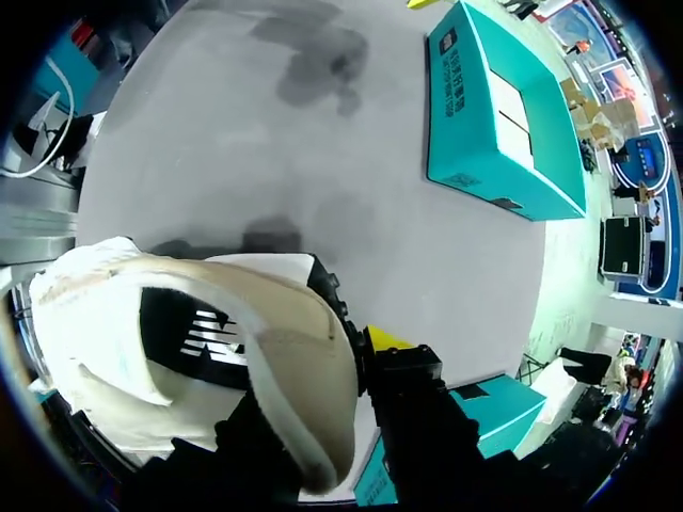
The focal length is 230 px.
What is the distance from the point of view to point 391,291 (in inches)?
11.66

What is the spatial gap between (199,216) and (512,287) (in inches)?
21.10

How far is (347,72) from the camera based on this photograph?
0.915 ft

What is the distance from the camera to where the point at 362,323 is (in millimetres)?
289

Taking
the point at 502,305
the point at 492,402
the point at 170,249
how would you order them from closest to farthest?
the point at 170,249
the point at 492,402
the point at 502,305

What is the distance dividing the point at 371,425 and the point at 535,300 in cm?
43.3

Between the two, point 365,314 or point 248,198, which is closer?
point 248,198

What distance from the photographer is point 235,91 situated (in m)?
0.246

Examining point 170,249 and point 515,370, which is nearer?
point 170,249

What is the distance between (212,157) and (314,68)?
202 millimetres

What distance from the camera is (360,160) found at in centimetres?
28.4

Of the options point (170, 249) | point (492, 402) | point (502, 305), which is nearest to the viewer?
point (170, 249)

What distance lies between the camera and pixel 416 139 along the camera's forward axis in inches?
11.87

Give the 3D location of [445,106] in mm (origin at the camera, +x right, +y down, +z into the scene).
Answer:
(142, -200, 258)

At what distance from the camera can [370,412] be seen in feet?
0.972

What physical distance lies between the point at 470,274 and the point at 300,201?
11.00 inches

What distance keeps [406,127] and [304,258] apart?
0.272 metres

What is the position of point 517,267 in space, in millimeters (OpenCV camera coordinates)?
(334, 42, 351)

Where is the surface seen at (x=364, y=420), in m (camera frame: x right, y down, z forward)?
(0.030, 0.293, 0.294)

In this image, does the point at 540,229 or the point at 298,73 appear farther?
the point at 540,229

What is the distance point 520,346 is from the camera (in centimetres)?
36.7

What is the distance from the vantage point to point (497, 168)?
200 millimetres

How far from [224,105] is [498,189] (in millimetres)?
408
